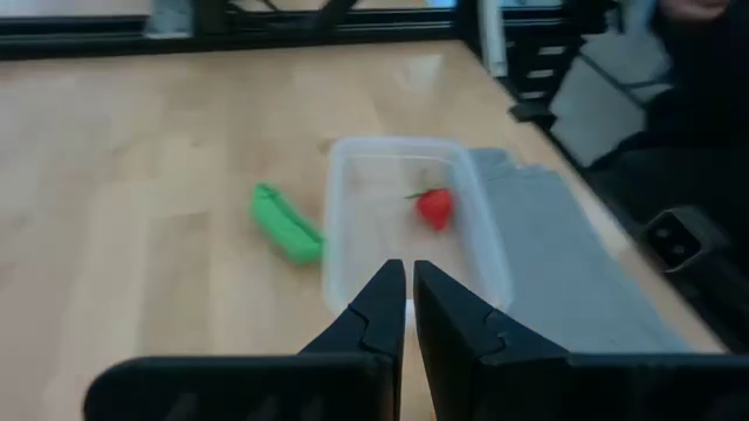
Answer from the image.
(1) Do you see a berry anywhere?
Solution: Yes
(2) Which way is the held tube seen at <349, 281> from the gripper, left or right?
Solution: Not visible
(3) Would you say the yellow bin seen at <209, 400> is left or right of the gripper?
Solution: No yellow bin in view
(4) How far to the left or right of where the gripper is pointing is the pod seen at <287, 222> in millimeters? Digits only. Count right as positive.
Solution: -81
